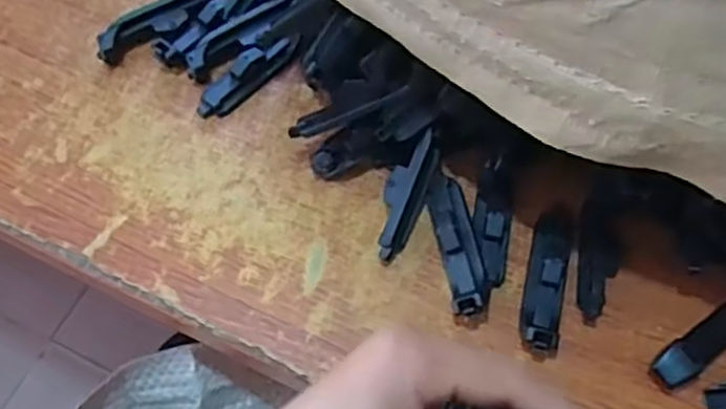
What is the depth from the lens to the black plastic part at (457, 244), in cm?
34.2
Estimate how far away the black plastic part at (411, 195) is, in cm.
35.0
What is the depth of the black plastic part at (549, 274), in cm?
33.7
